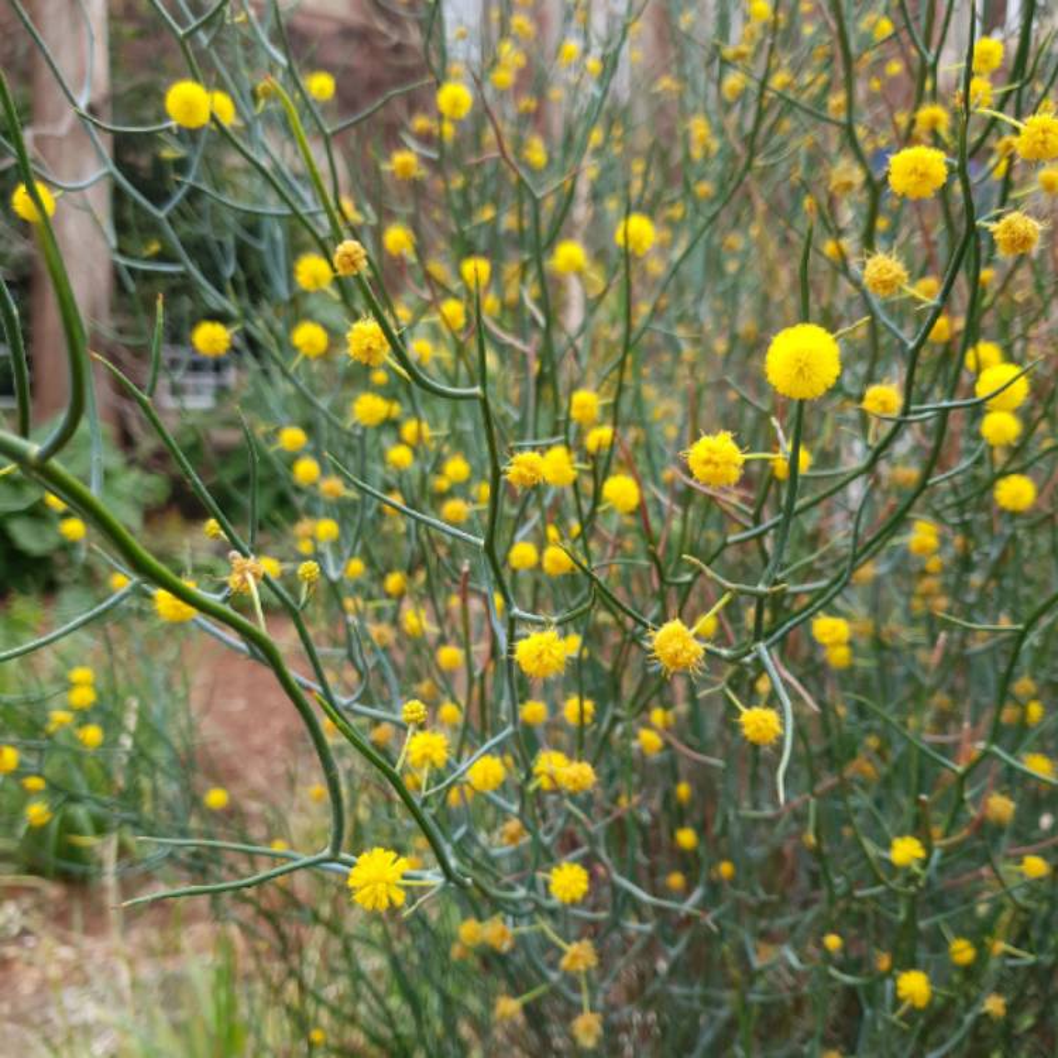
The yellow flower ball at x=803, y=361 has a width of 1 centimeter.
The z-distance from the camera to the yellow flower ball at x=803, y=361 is 25 centimeters.
